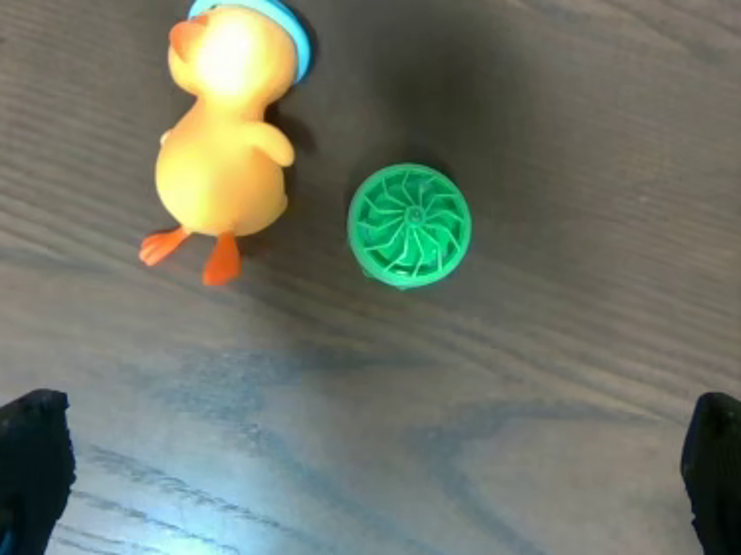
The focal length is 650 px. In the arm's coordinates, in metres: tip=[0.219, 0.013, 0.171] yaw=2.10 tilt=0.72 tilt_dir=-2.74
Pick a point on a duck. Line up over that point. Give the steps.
Duck: at (238, 56)
Going straight down, the gripper lands at: (316, 389)
Gap right in the picture ≈ -0.036 m
Gap up in the picture ≈ 0.127 m
Picture right, in the arm's axes = (cos(yaw), sin(yaw)) = (cos(2.10), sin(2.10)) = (-0.505, 0.863)
Picture up, in the arm's axes = (-sin(yaw), cos(yaw)) = (-0.863, -0.505)
Move = gap right × picture right + gap up × picture up = -0.036 × (-0.505, 0.863) + 0.127 × (-0.863, -0.505) = (-0.091, -0.095) m
Target = tip + move = (0.219, 0.013) + (-0.091, -0.095) = (0.128, -0.082) m
Distance to move = √((-0.091)² + (-0.095)²) = 0.132 m
Lined up already (within 0.02 m)? 0.132 ≥ 0.02, so no
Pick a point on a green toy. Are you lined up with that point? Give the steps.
Green toy: at (411, 211)
Going straight down, the gripper lands at: (316, 389)
Gap right in the picture ≈ 0.036 m
Gap up in the picture ≈ 0.072 m
Picture right, in the arm's axes = (cos(yaw), sin(yaw)) = (cos(2.10), sin(2.10)) = (-0.505, 0.863)
Picture up, in the arm's axes = (-sin(yaw), cos(yaw)) = (-0.863, -0.505)
Move = gap right × picture right + gap up × picture up = 0.036 × (-0.505, 0.863) + 0.072 × (-0.863, -0.505) = (-0.080, -0.005) m
Target = tip + move = (0.219, 0.013) + (-0.080, -0.005) = (0.139, 0.008) m
Distance to move = √((-0.080)² + (-0.005)²) = 0.080 m
Lined up (within 0.02 m)? 0.080 ≥ 0.02, so no
